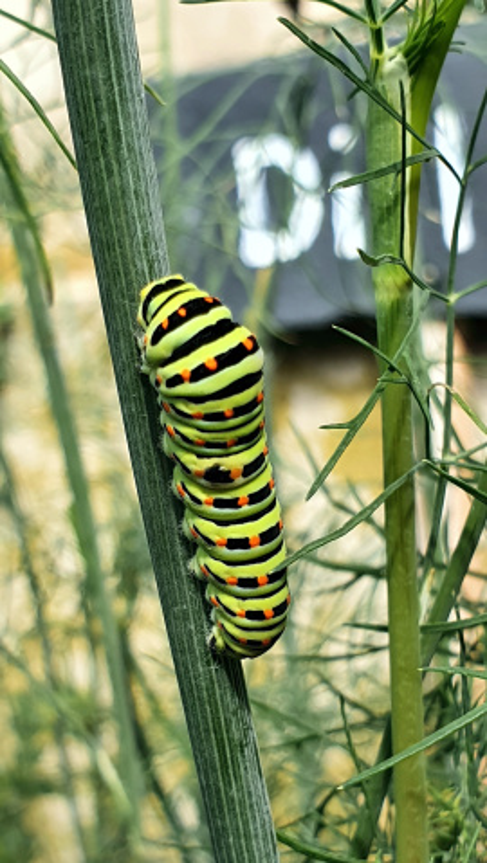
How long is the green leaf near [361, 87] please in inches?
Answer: 1.0 inches
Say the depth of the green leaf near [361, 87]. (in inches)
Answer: 7.1 inches
